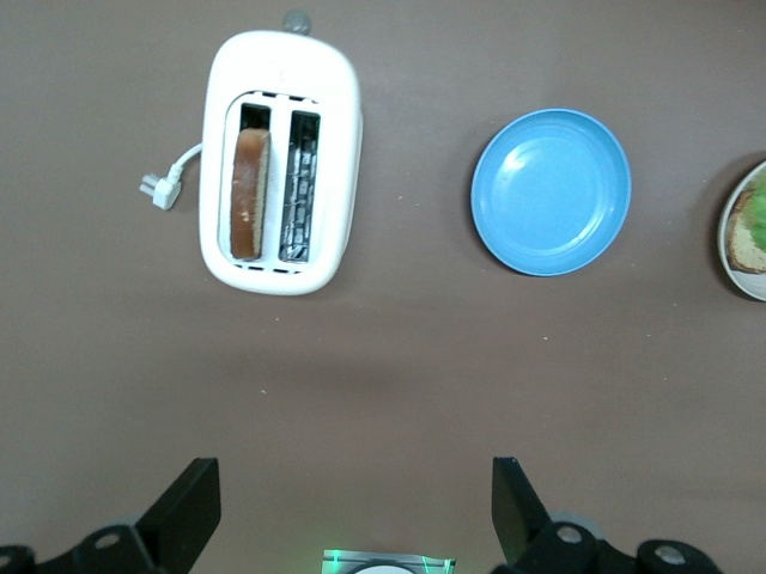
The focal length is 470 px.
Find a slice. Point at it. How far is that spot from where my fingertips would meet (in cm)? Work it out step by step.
Where the fingertips would meet: at (357, 467), depth ~ 16.4 cm
Slice: at (254, 142), depth ~ 34.6 cm
Forward = object depth - fingertip depth = 34.6 - 16.4 = 18.2 cm
Right of the fingertips ~ -8.9 cm
Down from the fingertips ~ -17.4 cm
Straight-line distance = sqrt(forward**2 + right**2 + down**2) = sqrt(18.2**2 + (-8.9)**2 + (-17.4)**2) = 26.7 cm
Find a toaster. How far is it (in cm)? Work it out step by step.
Pixel: (283, 102)
Edge pixels: (269, 294), (290, 32)
Apparent span = sqrt((290 - 269)**2 + (294 - 32)**2) = 263 px
Real span ~ 21.8 cm
Depth = focal length * real span / apparent span = 470 * 21.8 / 263 = 39.0 cm
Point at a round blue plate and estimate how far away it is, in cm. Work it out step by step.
Pixel: (552, 178)
Edge pixels: (551, 109), (551, 275)
Apparent span = 275 - 109 = 166 px
Real span ~ 19.8 cm
Depth = focal length * real span / apparent span = 470 * 19.8 / 166 = 56.1 cm
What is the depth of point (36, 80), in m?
0.51
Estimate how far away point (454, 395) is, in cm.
63.0
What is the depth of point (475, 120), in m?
0.55
